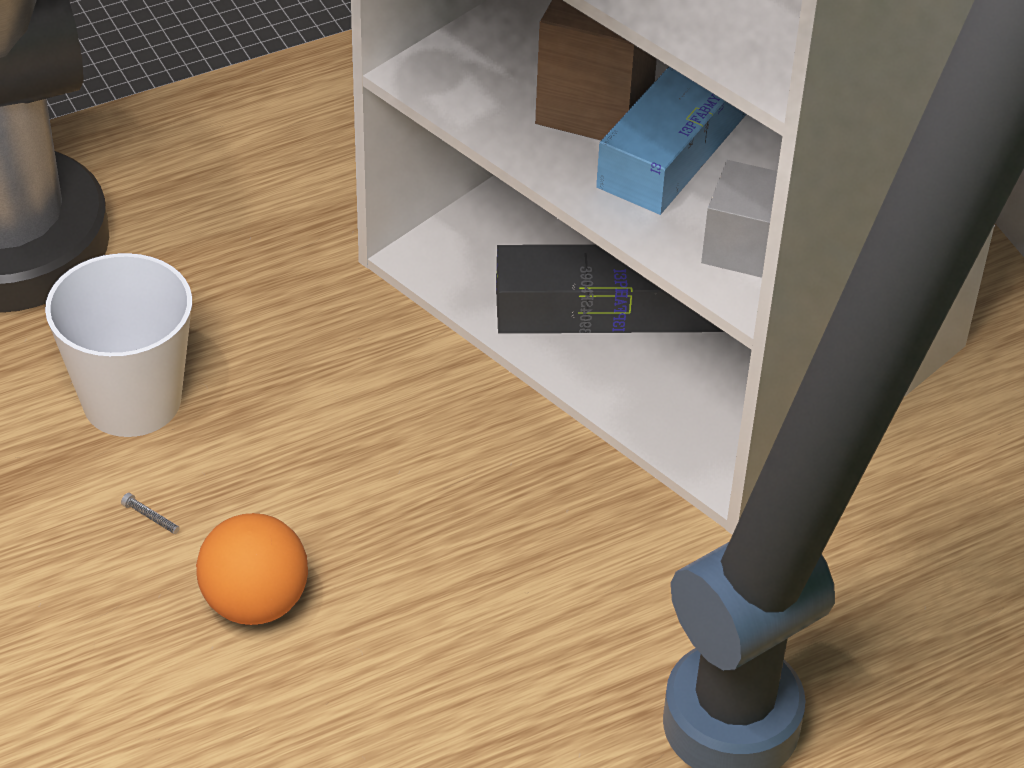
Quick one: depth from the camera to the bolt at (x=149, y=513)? 1.47 meters
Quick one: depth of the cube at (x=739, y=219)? 1.37 meters
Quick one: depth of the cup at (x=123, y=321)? 1.54 meters
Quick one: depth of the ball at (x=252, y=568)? 1.38 meters
